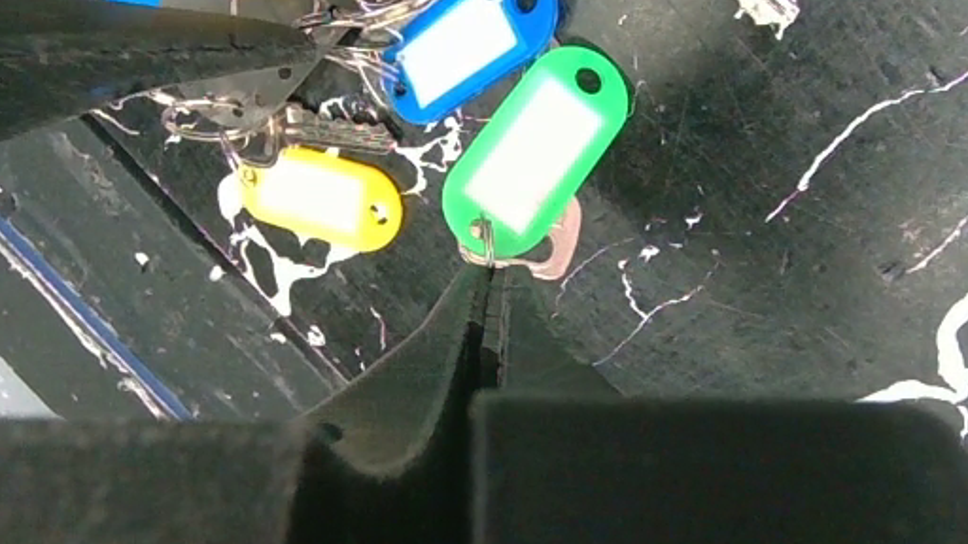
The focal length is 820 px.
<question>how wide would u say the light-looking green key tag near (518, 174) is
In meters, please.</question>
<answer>0.021 m.</answer>
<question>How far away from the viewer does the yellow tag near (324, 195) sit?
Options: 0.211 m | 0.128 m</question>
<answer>0.211 m</answer>
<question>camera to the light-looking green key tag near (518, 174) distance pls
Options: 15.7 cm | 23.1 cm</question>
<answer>15.7 cm</answer>
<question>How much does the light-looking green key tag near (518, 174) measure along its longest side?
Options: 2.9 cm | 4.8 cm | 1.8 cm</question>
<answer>4.8 cm</answer>
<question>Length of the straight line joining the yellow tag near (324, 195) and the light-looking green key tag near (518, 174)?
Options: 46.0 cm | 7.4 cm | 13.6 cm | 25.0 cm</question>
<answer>7.4 cm</answer>
